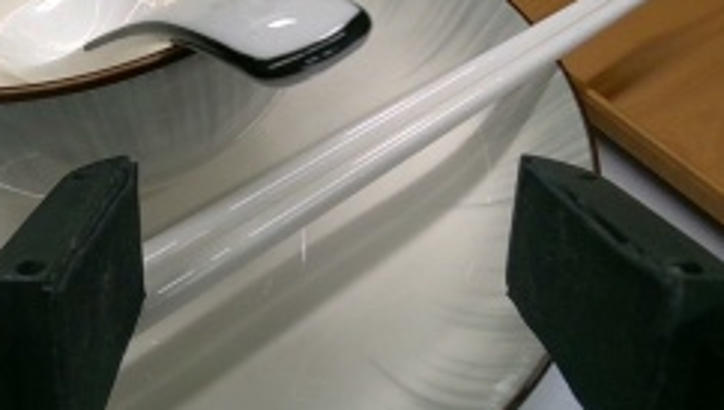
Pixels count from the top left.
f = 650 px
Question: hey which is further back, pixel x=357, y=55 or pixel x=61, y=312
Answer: Pixel x=357, y=55

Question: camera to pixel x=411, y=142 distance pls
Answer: 14.9cm

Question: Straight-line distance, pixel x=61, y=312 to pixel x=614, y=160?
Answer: 15.7cm

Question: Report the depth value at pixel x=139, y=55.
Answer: 9.8cm

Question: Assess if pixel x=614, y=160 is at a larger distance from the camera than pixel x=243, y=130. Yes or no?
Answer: Yes

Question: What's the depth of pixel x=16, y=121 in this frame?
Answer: 9.0cm

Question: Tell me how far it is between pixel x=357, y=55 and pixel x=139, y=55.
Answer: 9.8cm

